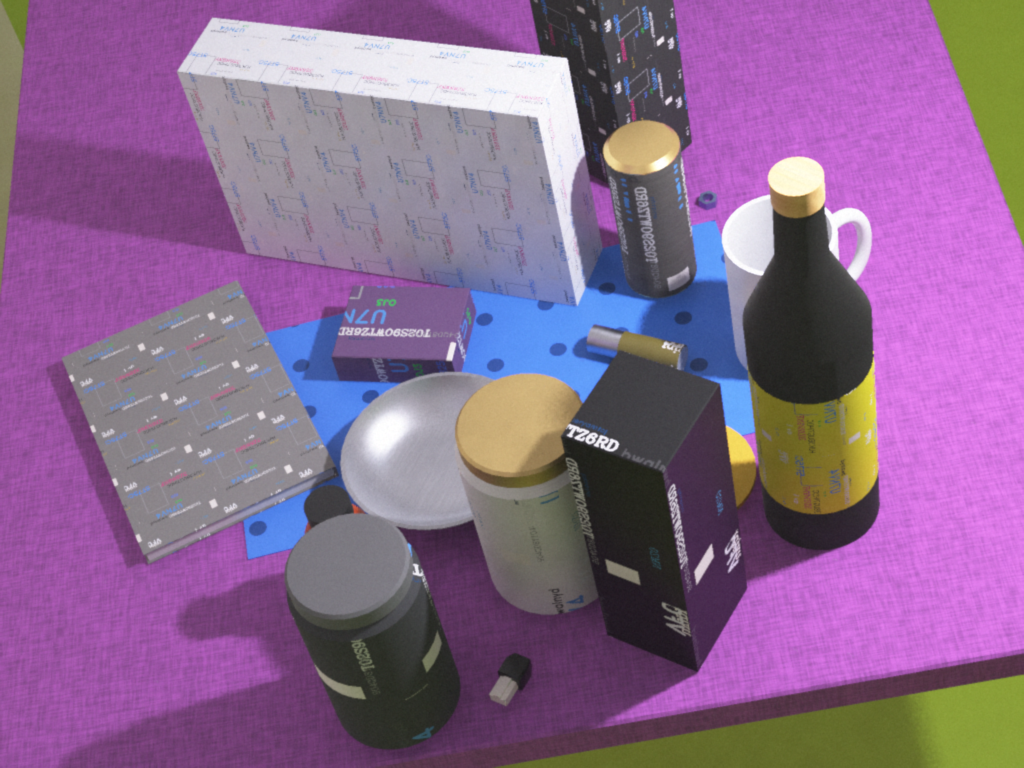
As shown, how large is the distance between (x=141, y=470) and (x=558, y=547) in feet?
1.139

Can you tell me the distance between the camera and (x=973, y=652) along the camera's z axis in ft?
3.977

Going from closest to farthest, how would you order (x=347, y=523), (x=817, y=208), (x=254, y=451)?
1. (x=817, y=208)
2. (x=347, y=523)
3. (x=254, y=451)

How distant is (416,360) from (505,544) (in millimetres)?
226

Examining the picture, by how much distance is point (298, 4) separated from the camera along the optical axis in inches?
68.50

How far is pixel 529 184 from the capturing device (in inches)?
53.71

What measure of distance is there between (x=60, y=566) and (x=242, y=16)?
0.587m

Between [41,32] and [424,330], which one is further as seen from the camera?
[41,32]

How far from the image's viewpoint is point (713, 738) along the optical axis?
2.019m

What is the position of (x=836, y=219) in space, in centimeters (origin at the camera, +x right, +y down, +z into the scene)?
(22.0, -11.1, 133.3)

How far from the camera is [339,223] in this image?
147.4 cm

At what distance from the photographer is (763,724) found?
2.020 metres

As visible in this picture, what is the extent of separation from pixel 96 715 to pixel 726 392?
1.572 ft

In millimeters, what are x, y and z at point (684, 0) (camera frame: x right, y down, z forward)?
(145, -322, 1656)

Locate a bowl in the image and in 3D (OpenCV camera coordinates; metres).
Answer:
[411, 453], at (-0.070, 0.049, 1.382)

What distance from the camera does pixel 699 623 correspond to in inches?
47.57

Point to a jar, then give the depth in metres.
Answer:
[372, 630], 1.135 metres

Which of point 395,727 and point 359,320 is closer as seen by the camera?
point 395,727

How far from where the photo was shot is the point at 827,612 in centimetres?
124.8
